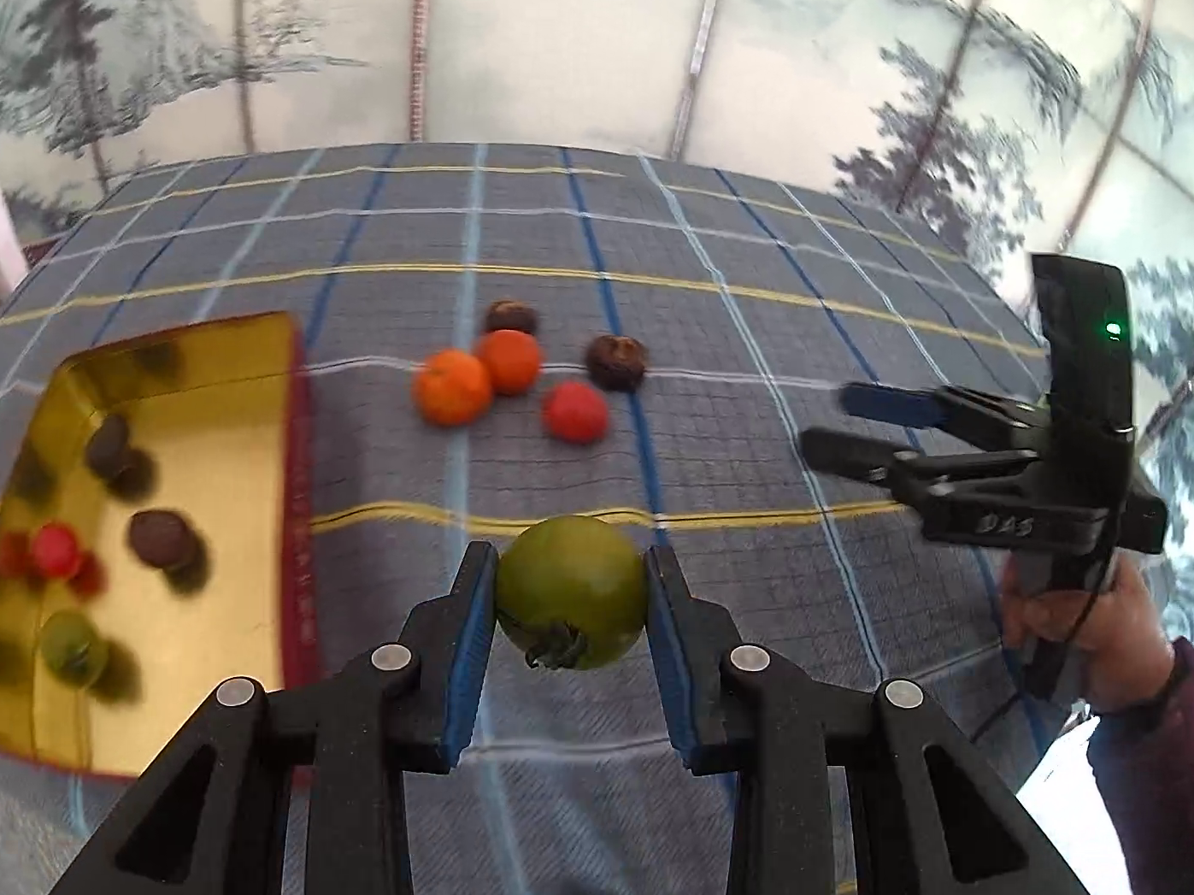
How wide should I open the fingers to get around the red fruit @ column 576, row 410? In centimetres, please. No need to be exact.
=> Approximately 3 centimetres.
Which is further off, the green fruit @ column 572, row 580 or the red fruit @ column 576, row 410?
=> The red fruit.
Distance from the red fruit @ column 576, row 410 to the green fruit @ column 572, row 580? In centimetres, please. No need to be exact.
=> Approximately 17 centimetres.
